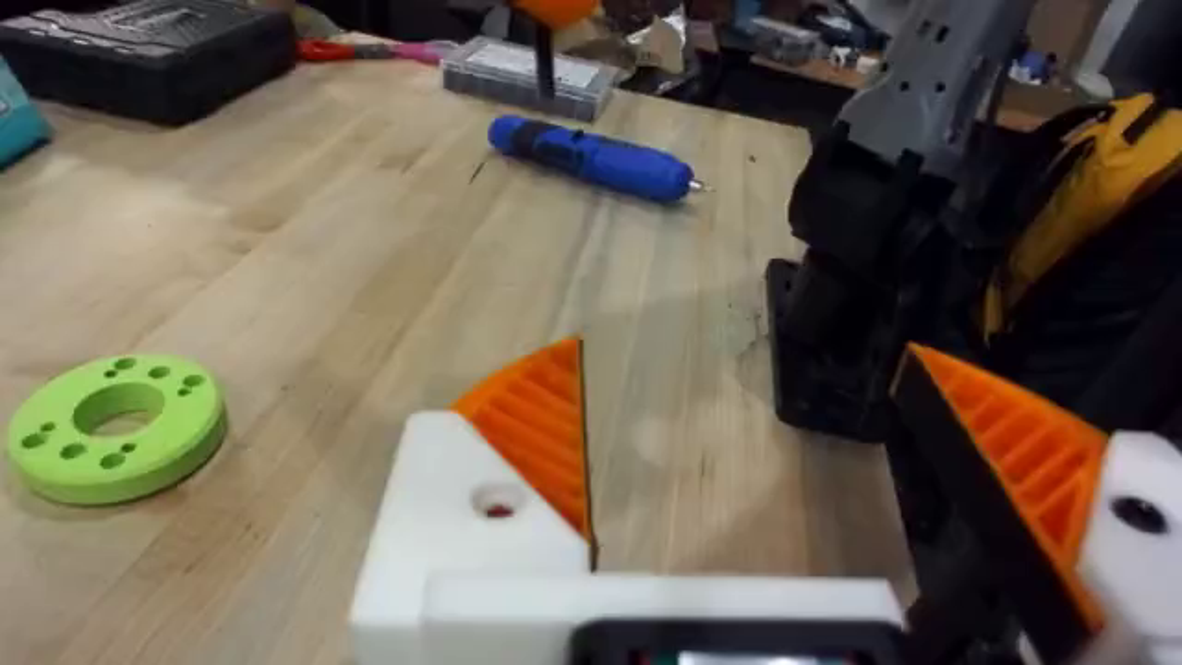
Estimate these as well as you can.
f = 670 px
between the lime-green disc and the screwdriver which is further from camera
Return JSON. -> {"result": "screwdriver"}
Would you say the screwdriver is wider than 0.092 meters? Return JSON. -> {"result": false}
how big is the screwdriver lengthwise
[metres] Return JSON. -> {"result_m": 0.220}
